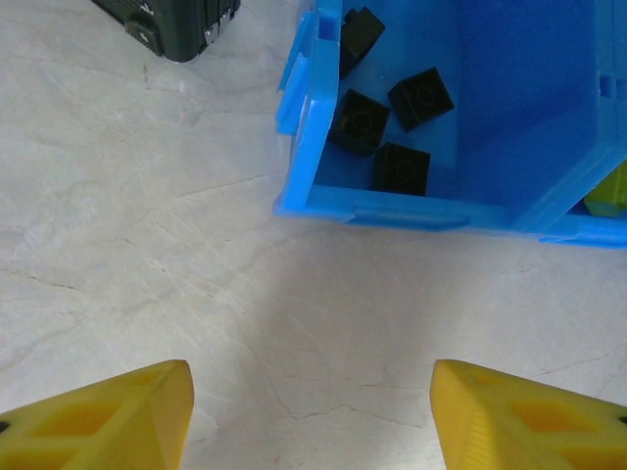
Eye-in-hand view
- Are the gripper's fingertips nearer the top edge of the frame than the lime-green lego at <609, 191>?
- no
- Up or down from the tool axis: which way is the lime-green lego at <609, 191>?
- down
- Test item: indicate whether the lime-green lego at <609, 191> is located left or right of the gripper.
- right
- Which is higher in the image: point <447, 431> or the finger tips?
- the finger tips
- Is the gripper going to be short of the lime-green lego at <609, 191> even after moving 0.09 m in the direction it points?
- yes
